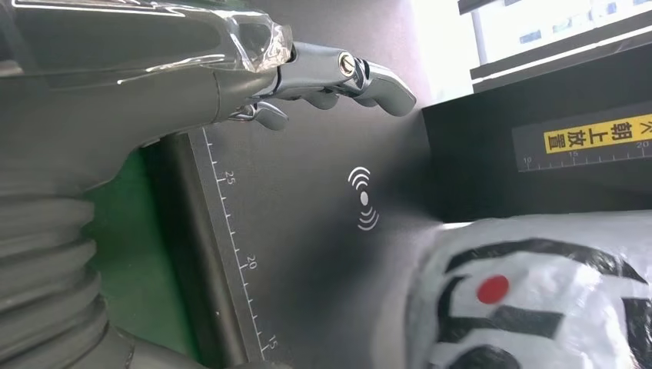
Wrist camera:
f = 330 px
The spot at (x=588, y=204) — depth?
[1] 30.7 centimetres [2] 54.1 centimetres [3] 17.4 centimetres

[1]

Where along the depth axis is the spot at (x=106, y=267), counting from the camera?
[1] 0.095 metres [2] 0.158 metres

[2]

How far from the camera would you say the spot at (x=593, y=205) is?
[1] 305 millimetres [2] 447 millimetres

[1]

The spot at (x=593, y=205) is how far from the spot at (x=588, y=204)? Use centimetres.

0.4 centimetres

